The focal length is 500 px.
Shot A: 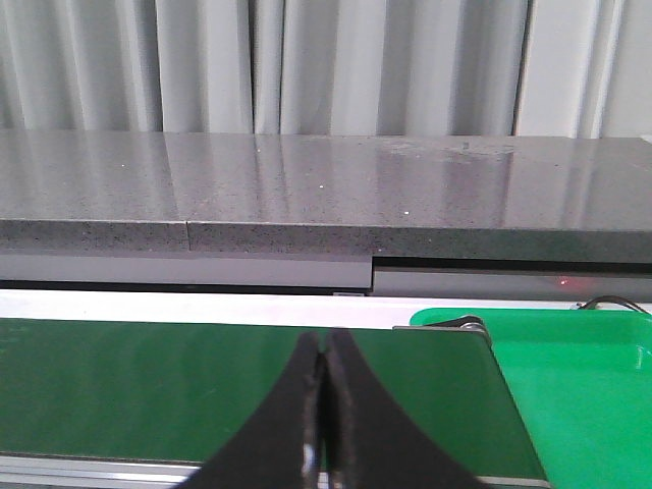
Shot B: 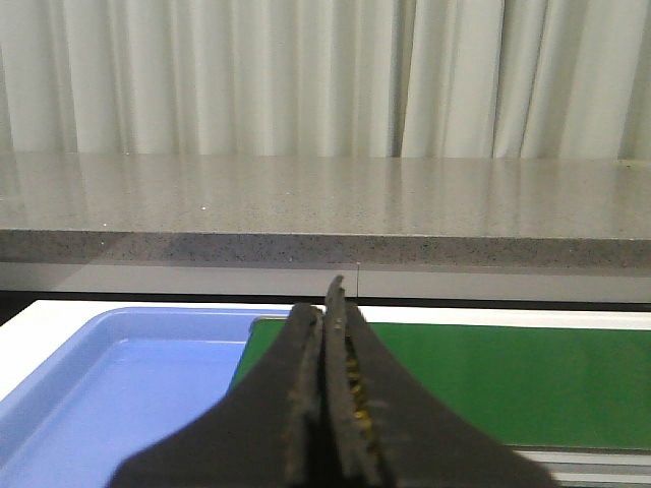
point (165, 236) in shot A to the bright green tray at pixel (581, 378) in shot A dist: 45 centimeters
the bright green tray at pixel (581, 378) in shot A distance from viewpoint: 46 centimeters
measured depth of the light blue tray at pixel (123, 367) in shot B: 47 centimeters
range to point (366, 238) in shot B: 58 centimeters
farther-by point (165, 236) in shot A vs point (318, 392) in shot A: 49 centimeters
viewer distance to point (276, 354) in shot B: 9 centimeters
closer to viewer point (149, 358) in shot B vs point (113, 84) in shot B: point (149, 358) in shot B
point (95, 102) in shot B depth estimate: 102 centimeters
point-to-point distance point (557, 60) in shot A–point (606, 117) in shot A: 14 centimeters
